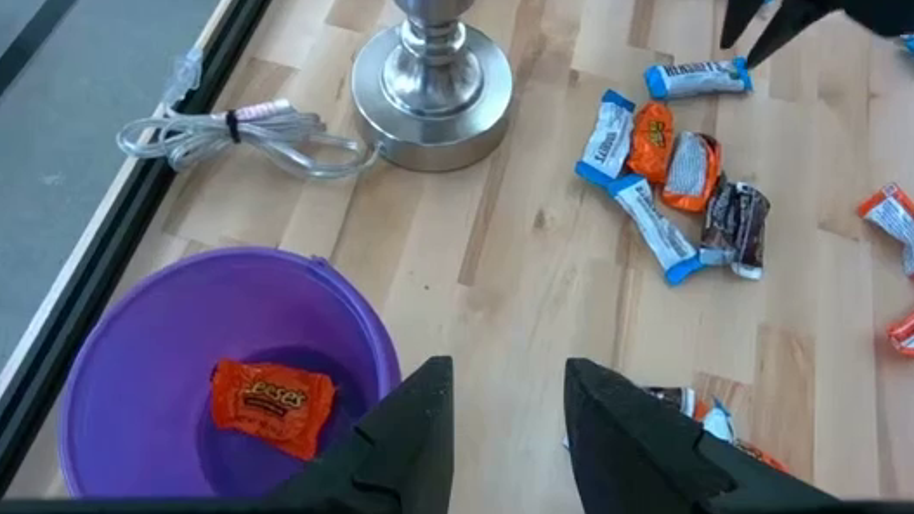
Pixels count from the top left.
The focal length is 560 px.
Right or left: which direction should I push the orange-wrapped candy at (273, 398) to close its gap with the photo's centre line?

right

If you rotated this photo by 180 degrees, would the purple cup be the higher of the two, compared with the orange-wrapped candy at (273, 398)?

no

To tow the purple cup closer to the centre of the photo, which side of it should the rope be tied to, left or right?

right

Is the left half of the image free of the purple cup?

no

